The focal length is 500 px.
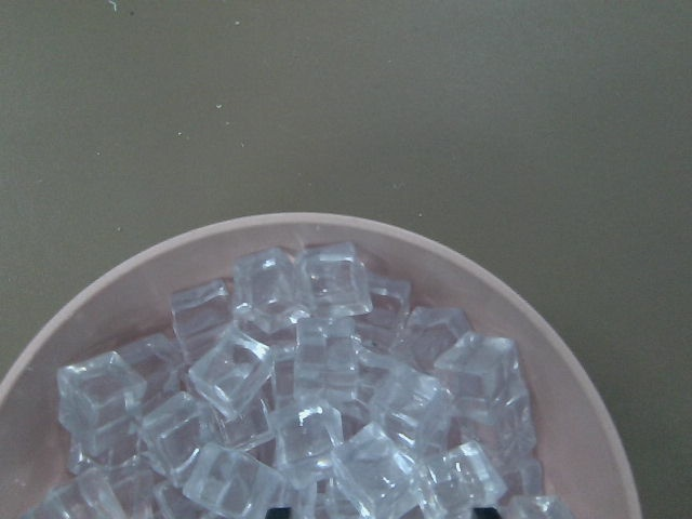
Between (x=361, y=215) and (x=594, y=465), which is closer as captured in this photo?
(x=594, y=465)

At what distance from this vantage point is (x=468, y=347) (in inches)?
6.92

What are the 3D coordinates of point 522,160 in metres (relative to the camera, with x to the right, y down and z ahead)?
(0.093, -0.054, 0.265)

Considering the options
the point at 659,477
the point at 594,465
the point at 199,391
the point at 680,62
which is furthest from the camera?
the point at 680,62

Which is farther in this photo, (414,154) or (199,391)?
(414,154)

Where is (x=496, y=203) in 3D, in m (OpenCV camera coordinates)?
(0.078, -0.030, 0.262)

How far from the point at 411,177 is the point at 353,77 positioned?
64 mm

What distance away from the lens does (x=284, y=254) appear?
6.91 inches

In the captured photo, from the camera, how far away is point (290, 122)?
26.8 centimetres

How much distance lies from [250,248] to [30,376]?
0.078 m

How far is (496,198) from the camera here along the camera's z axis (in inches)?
10.31

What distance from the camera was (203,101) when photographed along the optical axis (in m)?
0.269

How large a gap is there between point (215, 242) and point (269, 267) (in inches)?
0.88

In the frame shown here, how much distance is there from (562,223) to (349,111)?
0.126 m

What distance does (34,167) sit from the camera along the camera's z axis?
0.860ft

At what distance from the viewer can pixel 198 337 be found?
0.604 ft

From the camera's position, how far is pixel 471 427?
0.583ft

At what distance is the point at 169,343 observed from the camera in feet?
0.602

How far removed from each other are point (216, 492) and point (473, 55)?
0.246 metres

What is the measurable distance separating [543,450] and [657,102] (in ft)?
0.669

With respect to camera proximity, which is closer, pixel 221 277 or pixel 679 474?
pixel 221 277

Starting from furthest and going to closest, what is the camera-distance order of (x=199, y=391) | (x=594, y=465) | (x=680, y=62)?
(x=680, y=62) > (x=199, y=391) > (x=594, y=465)

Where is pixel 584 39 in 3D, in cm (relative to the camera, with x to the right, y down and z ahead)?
(13.1, -12.3, 27.7)
